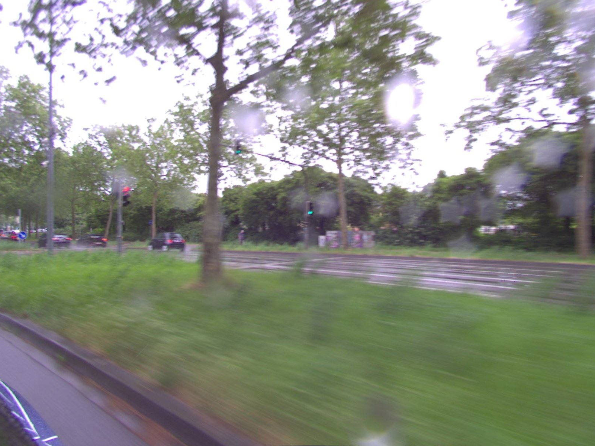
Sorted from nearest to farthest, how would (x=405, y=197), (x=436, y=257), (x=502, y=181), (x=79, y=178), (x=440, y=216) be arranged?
1. (x=502, y=181)
2. (x=436, y=257)
3. (x=440, y=216)
4. (x=405, y=197)
5. (x=79, y=178)

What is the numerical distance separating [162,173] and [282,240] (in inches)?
504

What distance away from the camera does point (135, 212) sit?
143 feet

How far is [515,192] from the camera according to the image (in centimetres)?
2057

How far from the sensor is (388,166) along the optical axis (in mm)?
22998

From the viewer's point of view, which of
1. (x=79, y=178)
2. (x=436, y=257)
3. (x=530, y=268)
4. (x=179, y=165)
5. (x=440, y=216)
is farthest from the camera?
(x=79, y=178)

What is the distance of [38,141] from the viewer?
44.5 metres

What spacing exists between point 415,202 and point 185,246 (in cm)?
1758

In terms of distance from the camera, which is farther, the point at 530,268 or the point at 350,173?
the point at 350,173

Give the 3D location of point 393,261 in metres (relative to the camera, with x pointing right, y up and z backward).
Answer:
(4.81, -1.85, -18.36)

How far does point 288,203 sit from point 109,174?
22.8m

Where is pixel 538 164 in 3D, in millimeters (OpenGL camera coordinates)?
(11948, 2841, -17843)

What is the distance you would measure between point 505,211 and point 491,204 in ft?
3.10

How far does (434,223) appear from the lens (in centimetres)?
3016

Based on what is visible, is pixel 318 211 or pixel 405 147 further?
pixel 318 211

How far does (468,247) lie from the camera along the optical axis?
2380 cm

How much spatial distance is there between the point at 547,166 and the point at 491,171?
2.86m

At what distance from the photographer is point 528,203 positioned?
22251 millimetres

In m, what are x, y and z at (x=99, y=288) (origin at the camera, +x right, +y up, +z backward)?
(-4.43, -1.43, -8.54)

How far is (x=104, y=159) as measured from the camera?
42989 millimetres

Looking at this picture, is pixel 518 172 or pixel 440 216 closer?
pixel 518 172

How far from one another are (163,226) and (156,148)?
11.3 m

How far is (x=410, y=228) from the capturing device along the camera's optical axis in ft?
85.0
